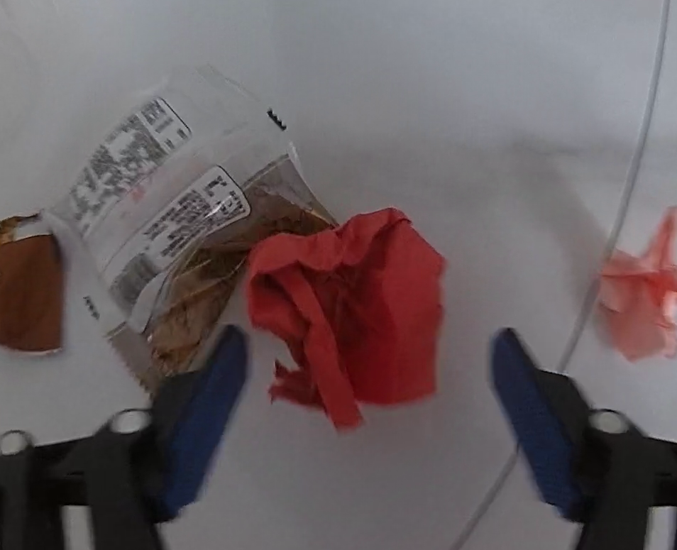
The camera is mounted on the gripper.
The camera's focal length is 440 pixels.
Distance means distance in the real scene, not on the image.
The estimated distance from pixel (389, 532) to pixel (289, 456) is 5 cm.
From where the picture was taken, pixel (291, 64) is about 20 cm away.
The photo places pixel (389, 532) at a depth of 14 cm.
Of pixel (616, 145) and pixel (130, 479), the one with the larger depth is pixel (616, 145).
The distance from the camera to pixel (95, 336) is 17 cm.
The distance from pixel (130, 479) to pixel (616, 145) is 23 cm.
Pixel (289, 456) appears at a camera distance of 15 cm.
